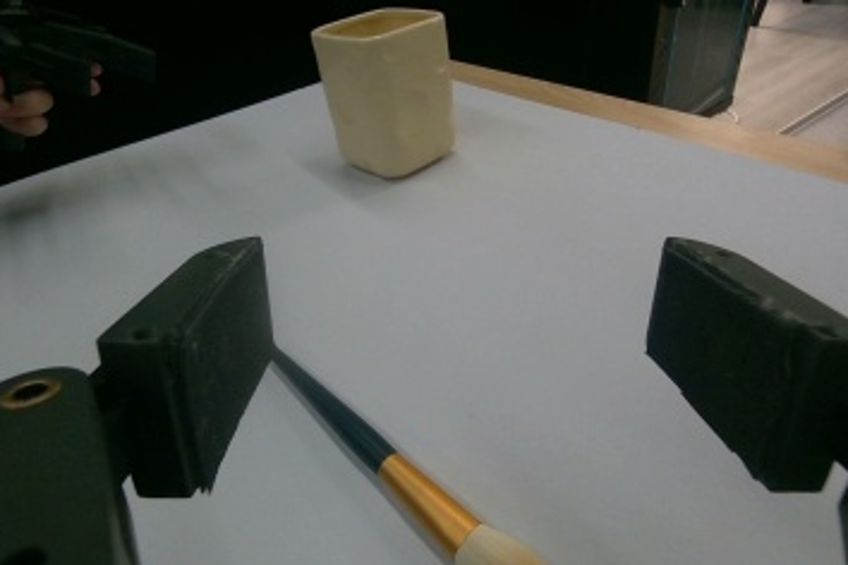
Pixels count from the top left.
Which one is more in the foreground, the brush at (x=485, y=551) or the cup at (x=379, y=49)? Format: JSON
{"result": "brush"}
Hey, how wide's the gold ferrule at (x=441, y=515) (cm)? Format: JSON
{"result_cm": 1.4}
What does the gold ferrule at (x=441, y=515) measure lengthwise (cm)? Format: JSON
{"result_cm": 4.3}
